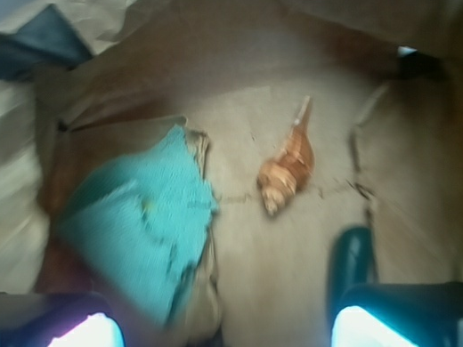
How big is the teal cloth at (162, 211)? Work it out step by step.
Real size ≈ 8.2 cm
Edges: (102, 277), (199, 173)
Size in the image = √((199 − 102)² + (277 − 173)²) = 142 px
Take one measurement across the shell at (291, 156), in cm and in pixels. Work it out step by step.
Real size ≈ 2.2 cm
Edges: (280, 149), (312, 170)
Size in the image = √((312 − 280)² + (170 − 149)²) = 38 px
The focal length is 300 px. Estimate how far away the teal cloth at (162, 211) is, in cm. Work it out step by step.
Distance from the camera = focal length × real size / size in the image = 300 × 8.2 / 142 = 17.3 cm
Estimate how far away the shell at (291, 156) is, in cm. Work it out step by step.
Distance from the camera = focal length × real size / size in the image = 300 × 2.2 / 38 = 17.4 cm
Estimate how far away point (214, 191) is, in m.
0.19
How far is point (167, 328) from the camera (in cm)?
16.2
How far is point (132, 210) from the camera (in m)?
0.16
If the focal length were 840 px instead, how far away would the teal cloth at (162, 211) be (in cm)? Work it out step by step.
Distance from the camera = focal length × real size / size in the image = 840 × 8.2 / 142 = 48.5 cm
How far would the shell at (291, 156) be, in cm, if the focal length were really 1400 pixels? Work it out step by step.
Distance from the camera = focal length × real size / size in the image = 1400 × 2.2 / 38 = 81.1 cm
